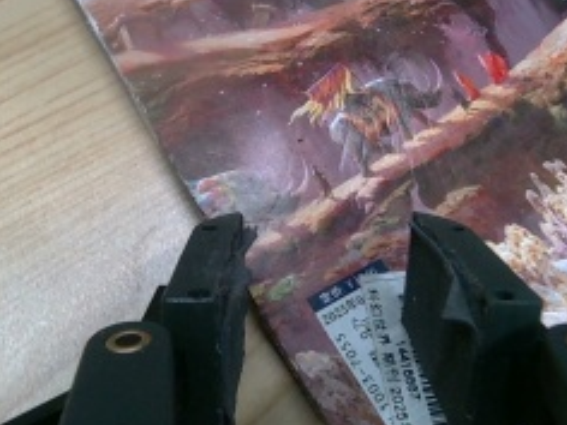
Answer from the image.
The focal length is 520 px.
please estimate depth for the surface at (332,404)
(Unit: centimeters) ~10.2 centimeters.
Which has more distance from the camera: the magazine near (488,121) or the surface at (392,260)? The magazine near (488,121).
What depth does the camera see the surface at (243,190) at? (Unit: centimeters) ~10.4 centimeters.
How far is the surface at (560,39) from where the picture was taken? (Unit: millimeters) ~150 millimeters.
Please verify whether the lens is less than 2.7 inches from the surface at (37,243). No.
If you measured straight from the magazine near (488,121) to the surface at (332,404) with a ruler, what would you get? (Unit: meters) ~0.076 meters.
